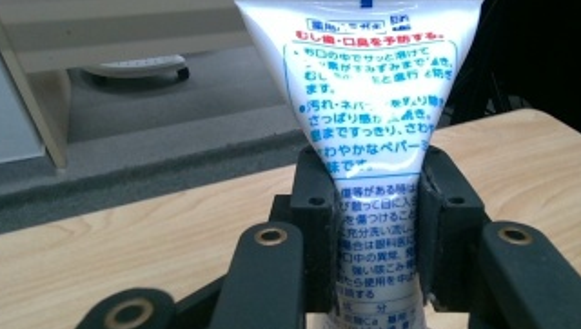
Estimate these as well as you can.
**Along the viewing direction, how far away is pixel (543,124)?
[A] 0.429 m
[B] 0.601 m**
[A]

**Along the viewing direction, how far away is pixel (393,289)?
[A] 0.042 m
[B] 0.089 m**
[B]

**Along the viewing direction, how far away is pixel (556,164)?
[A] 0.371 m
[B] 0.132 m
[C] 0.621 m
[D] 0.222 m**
[A]

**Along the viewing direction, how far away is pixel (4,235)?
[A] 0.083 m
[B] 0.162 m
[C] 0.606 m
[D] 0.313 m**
[D]

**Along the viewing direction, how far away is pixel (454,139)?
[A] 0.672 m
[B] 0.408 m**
[B]

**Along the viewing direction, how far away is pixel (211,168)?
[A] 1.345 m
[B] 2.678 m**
[A]

